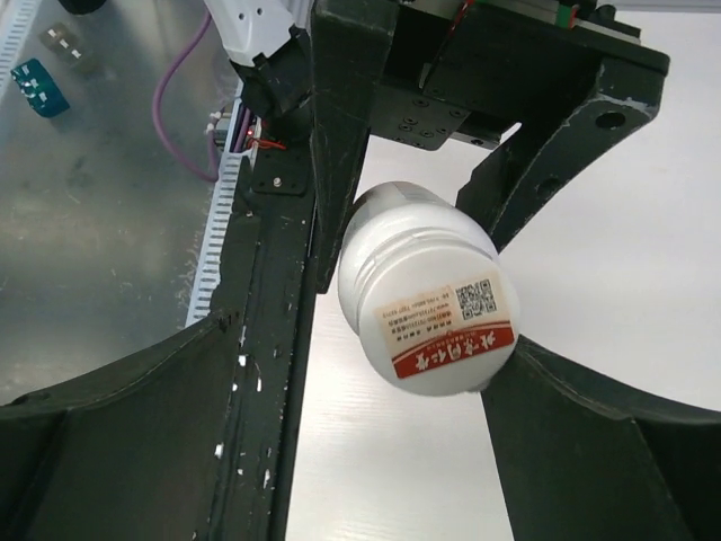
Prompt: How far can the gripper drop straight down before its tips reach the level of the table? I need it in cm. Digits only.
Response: 34.1

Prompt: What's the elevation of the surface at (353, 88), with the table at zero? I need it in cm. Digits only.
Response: 38.0

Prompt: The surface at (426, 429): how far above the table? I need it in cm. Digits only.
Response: 0.0

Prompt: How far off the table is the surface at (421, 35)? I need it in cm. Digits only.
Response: 37.0

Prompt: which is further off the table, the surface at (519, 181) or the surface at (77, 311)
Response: surface at (519, 181)

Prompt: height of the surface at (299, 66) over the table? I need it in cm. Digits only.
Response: 12.6

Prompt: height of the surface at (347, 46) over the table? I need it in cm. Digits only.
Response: 39.4

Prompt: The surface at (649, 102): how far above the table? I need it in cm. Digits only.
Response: 38.5

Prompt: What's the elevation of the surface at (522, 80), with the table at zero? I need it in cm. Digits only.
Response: 37.3

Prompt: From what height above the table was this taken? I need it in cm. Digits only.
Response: 48.8

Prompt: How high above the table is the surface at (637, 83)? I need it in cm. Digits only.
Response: 38.6

